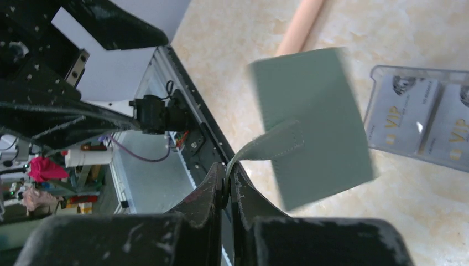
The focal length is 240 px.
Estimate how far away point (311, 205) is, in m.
0.389
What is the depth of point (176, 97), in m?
0.674
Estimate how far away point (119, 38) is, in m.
0.221
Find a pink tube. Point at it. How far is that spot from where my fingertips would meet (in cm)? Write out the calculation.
Where the fingertips would meet: at (228, 167), depth ≈ 14.9 cm
Pink tube: at (290, 46), depth ≈ 39.1 cm
Ahead = object depth − fingertip depth = 39.1 − 14.9 = 24.2 cm
Right of the fingertips ≈ 9.6 cm
Down from the fingertips ≈ -16.4 cm
Distance = √(ahead² + right² + down²) = √(24.2² + 9.6² + (-16.4)²) = 30.8 cm
